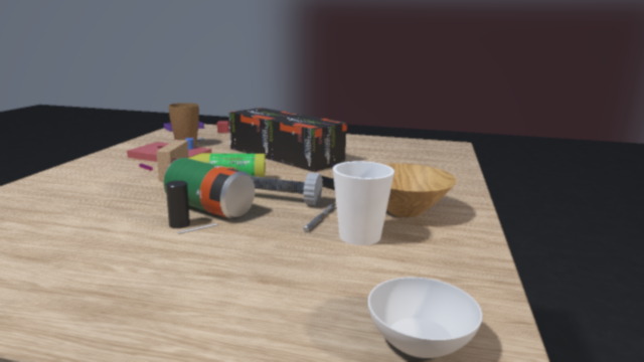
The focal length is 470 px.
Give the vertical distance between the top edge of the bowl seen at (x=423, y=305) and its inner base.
3.1 cm
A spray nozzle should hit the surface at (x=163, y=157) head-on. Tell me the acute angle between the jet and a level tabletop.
1°
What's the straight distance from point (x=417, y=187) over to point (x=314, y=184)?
16.1 cm
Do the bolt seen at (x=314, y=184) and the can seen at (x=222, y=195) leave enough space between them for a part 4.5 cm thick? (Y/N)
N
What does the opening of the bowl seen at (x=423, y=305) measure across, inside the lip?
9.0 cm
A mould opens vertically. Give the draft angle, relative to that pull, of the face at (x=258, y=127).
0°
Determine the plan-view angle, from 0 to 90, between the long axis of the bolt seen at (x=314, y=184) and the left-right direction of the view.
15°
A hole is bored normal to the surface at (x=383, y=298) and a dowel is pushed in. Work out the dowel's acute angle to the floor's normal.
63°
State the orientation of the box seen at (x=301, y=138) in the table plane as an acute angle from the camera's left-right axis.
41°
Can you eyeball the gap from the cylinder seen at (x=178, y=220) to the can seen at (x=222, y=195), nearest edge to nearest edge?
1.7 cm
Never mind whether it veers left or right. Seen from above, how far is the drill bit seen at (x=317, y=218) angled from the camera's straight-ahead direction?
23°
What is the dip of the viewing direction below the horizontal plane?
18°
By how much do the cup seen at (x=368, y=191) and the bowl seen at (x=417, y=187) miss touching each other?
1.7 cm
